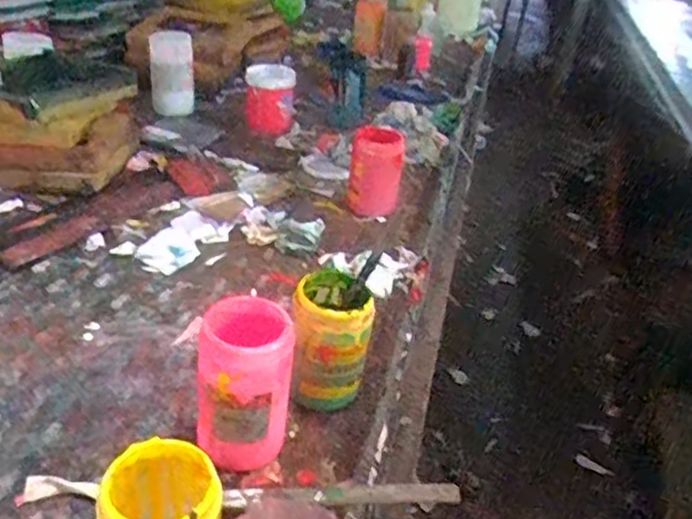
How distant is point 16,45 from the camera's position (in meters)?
1.379

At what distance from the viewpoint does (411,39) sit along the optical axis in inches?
84.10

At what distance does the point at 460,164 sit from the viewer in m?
1.536

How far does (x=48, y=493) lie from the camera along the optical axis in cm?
65.2

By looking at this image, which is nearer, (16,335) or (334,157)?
(16,335)

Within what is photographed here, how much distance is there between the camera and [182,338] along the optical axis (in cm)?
88.0

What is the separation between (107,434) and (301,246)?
1.523ft

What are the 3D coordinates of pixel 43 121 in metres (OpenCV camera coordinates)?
(-0.522, -0.238, 1.134)

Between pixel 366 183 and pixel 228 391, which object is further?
pixel 366 183

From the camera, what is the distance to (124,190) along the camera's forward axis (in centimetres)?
121.3

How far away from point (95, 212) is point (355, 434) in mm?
635

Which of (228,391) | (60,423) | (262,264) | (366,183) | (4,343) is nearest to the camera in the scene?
(228,391)

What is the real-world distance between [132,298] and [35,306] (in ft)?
0.425

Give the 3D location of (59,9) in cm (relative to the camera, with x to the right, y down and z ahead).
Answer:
(-73.0, -63.8, 167.9)

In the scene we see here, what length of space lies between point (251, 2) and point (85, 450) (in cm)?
177.5

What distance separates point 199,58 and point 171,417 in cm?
128.1

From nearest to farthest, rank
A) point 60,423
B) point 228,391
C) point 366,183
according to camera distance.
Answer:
point 228,391 → point 60,423 → point 366,183

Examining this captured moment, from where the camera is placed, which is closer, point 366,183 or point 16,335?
point 16,335

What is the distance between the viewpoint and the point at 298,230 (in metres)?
1.100

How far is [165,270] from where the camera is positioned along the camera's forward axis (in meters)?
1.029

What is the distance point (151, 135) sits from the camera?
138.8 cm

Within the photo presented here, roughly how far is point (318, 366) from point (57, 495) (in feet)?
0.973

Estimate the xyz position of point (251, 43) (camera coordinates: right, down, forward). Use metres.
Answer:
(-0.286, -0.652, 1.987)
